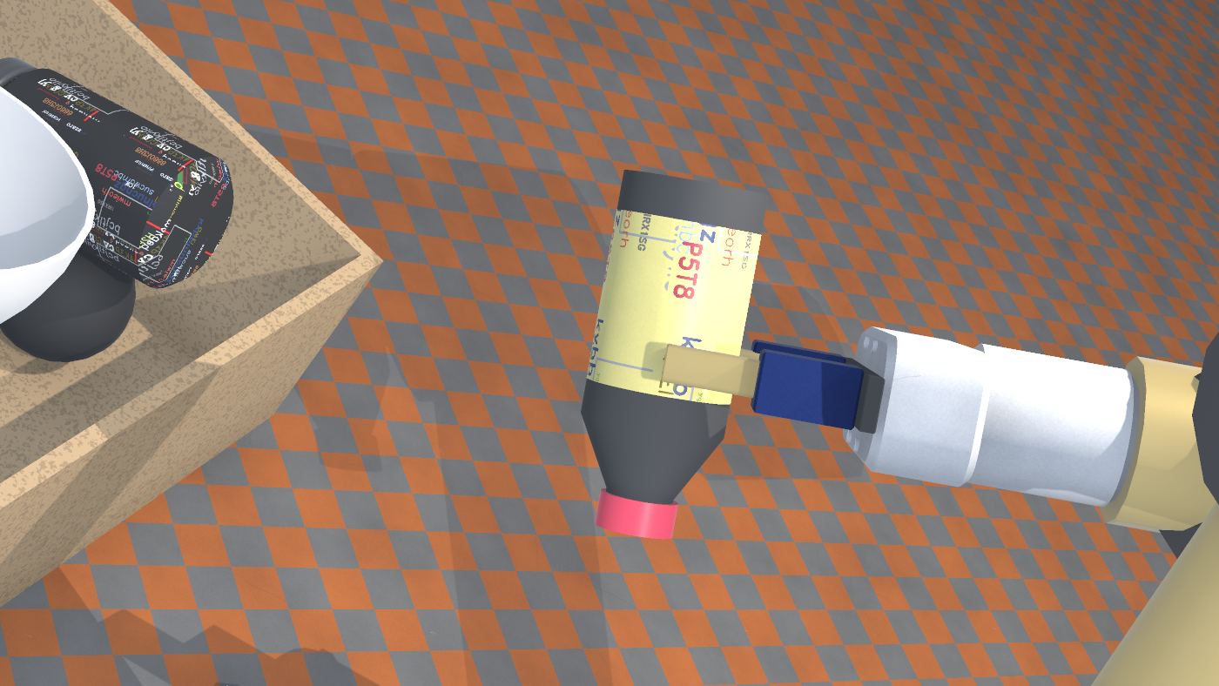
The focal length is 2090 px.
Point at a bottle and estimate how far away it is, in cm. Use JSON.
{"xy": [649, 307], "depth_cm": 76.3}
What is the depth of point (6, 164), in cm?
89.4
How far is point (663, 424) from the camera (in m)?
0.764
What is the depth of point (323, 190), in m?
1.198
